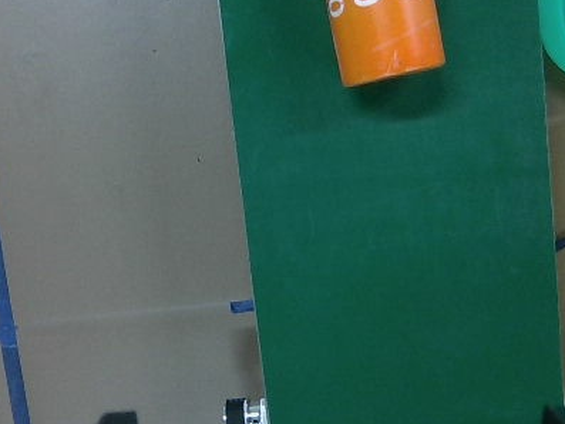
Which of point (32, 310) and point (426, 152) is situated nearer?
point (426, 152)

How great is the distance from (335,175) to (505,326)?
0.11 m

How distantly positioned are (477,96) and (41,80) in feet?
0.81

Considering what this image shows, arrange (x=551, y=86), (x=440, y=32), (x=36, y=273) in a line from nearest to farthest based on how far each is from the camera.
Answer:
(x=440, y=32) < (x=551, y=86) < (x=36, y=273)

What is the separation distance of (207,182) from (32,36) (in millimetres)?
132

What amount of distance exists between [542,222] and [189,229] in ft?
0.65

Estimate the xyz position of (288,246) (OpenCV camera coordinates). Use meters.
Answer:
(0.003, 0.017, 0.320)

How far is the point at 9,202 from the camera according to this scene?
395 mm

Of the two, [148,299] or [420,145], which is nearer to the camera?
[420,145]

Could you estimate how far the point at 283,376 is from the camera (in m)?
0.33

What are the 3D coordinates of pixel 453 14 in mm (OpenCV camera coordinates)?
(80, -92, 302)

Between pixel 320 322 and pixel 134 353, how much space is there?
0.14 metres

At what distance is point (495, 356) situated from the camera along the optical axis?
12.93 inches

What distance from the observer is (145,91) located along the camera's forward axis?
38.2 centimetres

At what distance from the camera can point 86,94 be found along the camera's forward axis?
383 millimetres

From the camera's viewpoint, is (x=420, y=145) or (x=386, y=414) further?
(x=386, y=414)

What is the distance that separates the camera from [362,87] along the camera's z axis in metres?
0.31

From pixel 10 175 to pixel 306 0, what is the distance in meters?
0.21

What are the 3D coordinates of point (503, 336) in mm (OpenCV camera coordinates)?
(109, 61, 326)

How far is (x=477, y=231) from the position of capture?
318 mm

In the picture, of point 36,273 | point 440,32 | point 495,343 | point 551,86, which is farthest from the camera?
point 36,273

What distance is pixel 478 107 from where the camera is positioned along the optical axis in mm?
308

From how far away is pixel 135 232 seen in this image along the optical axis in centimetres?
39.6
